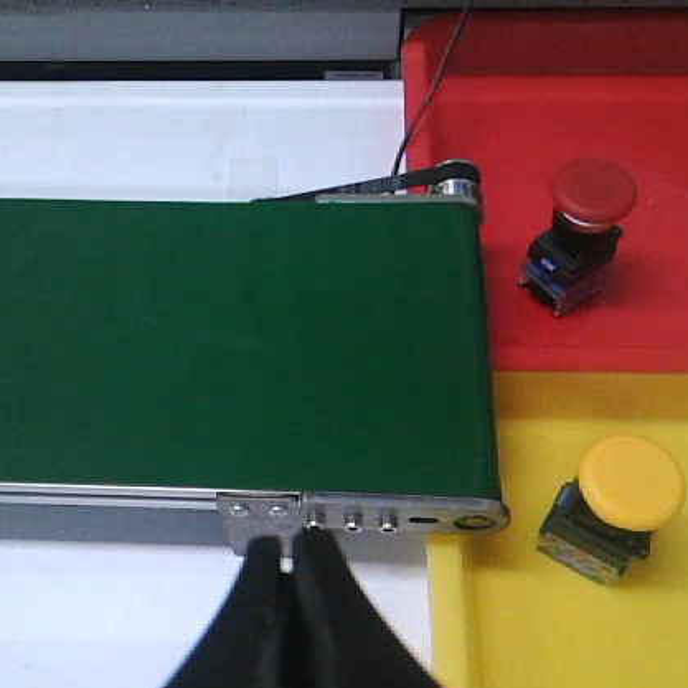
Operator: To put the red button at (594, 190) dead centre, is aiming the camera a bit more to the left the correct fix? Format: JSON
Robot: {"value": "no"}
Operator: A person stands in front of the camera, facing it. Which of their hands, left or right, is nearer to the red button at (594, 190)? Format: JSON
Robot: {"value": "left"}
